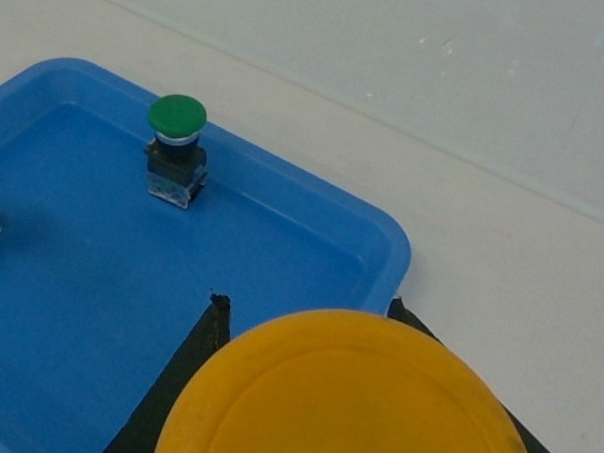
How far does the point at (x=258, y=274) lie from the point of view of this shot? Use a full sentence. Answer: From where the picture was taken, the point at (x=258, y=274) is about 39.2 cm away.
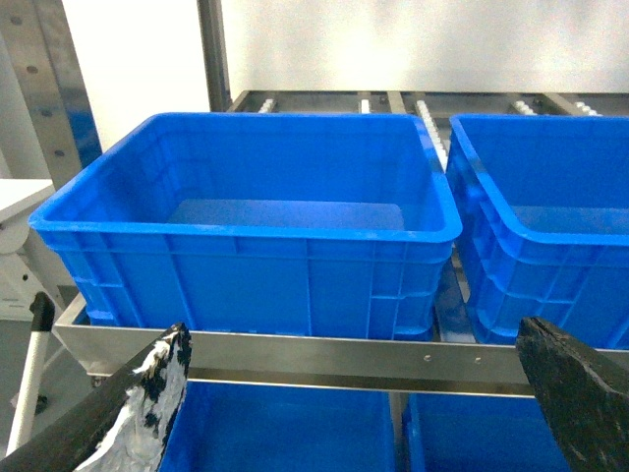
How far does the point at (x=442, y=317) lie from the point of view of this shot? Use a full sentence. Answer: From where the picture was taken, the point at (x=442, y=317) is about 47.2 cm away.
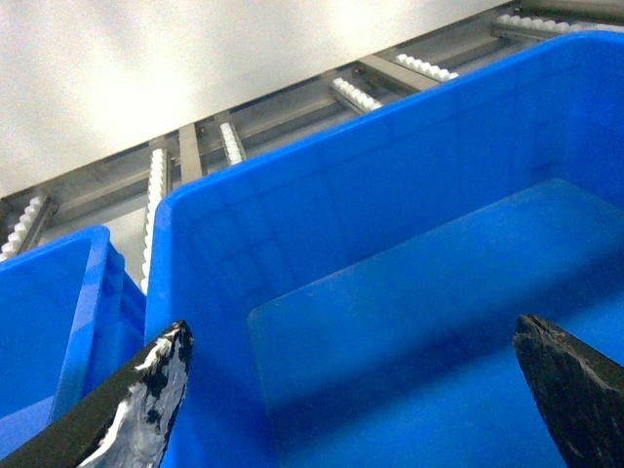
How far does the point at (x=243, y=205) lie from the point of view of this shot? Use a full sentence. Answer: From where the picture was taken, the point at (x=243, y=205) is about 35.3 cm away.
